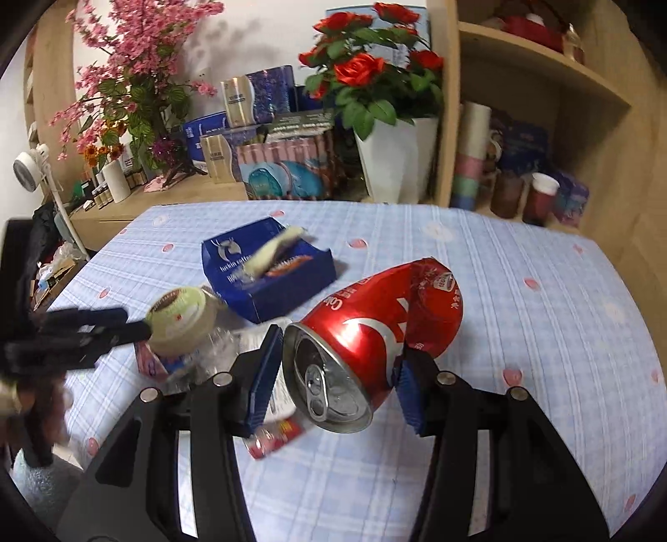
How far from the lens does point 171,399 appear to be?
0.067m

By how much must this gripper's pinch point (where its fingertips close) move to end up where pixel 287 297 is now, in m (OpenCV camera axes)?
(-0.052, -0.003, 0.148)

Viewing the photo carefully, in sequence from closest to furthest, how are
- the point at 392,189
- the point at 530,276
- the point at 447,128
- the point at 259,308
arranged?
the point at 259,308 < the point at 530,276 < the point at 447,128 < the point at 392,189

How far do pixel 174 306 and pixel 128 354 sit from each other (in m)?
0.126

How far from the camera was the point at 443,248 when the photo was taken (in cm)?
36.0

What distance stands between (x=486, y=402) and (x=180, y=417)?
100 mm

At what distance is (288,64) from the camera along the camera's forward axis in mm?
627

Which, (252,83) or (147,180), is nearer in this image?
(252,83)

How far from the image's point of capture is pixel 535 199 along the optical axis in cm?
40.8

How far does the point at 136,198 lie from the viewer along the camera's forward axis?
0.832m

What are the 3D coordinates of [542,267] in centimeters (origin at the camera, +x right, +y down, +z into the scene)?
(33.1, 0.1, 30.8)

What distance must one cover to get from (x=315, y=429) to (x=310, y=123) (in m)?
0.623

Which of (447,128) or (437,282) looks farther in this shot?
(447,128)

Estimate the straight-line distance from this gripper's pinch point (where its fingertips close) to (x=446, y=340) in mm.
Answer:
64

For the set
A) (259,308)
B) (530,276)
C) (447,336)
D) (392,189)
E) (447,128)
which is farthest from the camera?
(392,189)

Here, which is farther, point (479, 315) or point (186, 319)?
point (479, 315)

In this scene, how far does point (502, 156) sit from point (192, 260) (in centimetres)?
77.8

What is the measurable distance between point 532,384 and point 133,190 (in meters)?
1.496

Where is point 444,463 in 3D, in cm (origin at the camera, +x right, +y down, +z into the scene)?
(2.6, 4.5, 4.2)

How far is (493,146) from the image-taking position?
498mm

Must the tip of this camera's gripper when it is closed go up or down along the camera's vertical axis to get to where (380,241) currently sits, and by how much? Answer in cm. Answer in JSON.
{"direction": "up", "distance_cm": 7.5}

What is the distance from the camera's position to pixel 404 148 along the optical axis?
41.7 cm

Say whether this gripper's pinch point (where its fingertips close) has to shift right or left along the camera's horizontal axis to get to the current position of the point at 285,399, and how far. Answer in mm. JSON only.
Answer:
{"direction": "left", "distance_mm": 37}

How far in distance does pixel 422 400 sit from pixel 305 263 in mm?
225

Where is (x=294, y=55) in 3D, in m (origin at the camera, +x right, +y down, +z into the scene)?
(-0.124, -0.672, 0.602)

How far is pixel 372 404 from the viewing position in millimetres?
94

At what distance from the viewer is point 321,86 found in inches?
14.67
